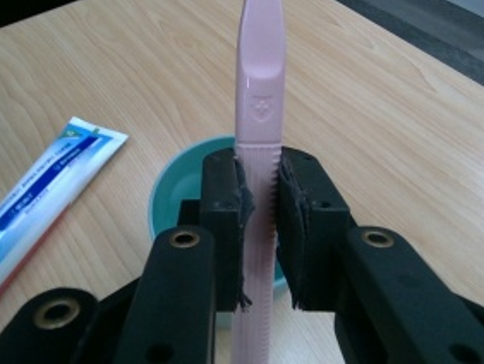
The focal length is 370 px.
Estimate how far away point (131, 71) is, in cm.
39.3
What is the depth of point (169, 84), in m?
0.379
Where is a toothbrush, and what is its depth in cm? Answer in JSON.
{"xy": [261, 42], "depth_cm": 8.8}
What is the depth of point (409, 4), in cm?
155.1
